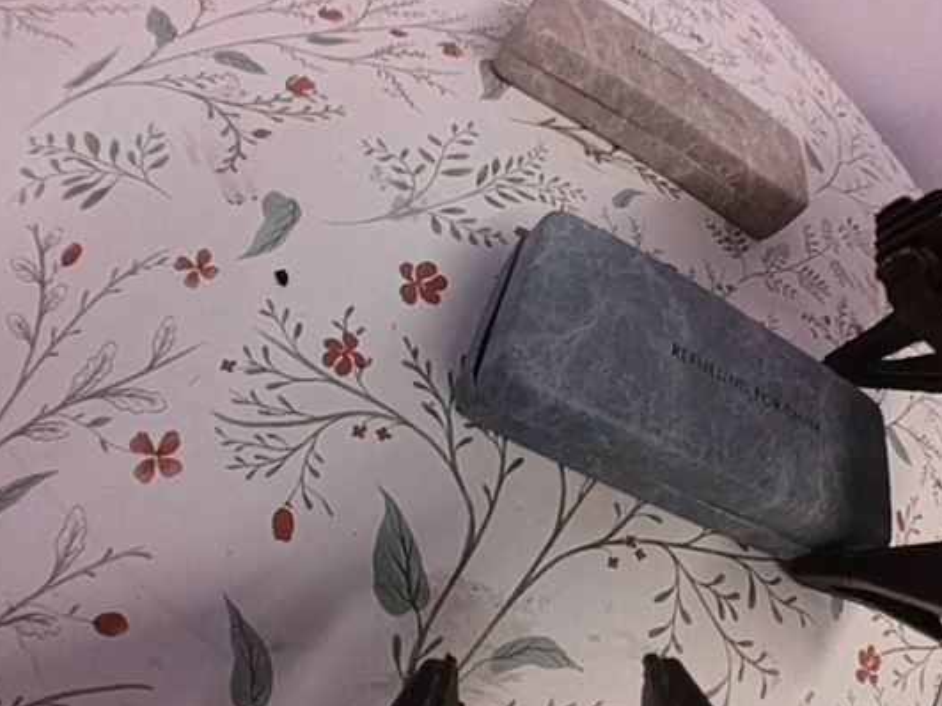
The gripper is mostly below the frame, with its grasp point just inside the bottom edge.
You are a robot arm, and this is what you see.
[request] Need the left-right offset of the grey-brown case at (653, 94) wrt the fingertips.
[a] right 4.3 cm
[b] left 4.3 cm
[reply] a
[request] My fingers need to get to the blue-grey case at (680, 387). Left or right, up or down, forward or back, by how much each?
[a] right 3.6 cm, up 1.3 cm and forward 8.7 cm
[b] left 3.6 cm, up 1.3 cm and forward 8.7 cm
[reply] a
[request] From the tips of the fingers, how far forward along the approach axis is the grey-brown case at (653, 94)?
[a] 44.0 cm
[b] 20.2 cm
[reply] b
